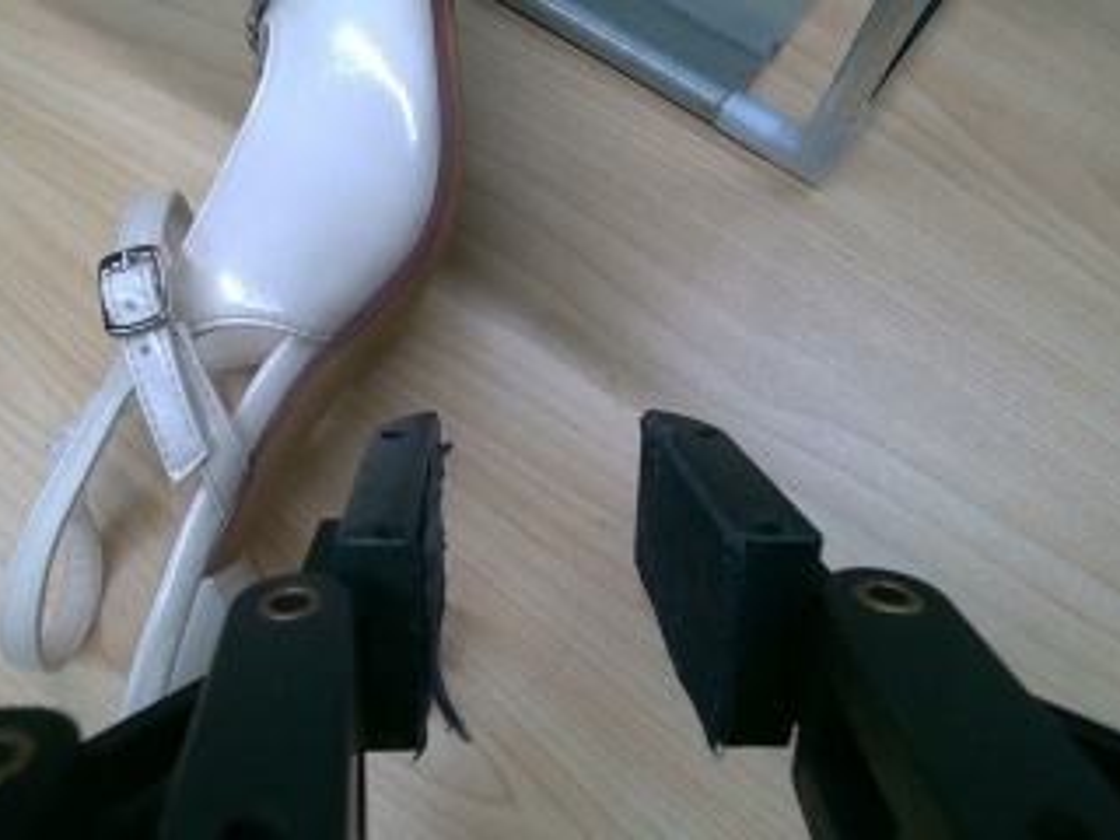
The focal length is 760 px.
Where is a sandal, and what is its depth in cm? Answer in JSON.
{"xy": [271, 288], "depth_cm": 15.2}
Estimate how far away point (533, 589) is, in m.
0.198
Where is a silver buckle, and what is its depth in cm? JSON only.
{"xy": [127, 323], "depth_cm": 13.8}
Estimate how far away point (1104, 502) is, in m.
0.196
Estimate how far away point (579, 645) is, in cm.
19.4
